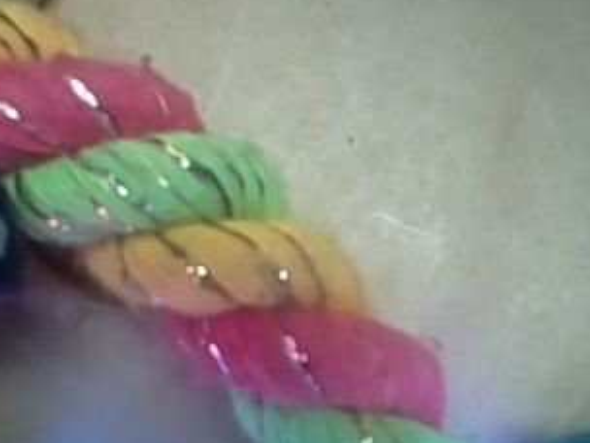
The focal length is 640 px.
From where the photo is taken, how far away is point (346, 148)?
8.1 centimetres

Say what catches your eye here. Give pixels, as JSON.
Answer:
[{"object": "multicolored rope", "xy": [239, 286]}]

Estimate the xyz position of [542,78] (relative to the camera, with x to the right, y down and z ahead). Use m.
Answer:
(0.032, -0.018, 0.084)

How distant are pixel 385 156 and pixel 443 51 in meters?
0.015

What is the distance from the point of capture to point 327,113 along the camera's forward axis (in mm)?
81

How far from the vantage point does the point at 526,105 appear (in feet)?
0.275

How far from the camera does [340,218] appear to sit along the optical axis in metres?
0.080

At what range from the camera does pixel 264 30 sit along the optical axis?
8.2 cm

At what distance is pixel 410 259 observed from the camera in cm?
8.1

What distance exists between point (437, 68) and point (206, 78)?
0.029 metres

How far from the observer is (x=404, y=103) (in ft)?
0.271

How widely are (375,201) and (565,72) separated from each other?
30 mm

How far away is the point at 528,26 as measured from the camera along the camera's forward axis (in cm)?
8.5

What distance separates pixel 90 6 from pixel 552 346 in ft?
0.236

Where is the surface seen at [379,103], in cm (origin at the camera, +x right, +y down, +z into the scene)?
(1.1, -1.5, 8.2)
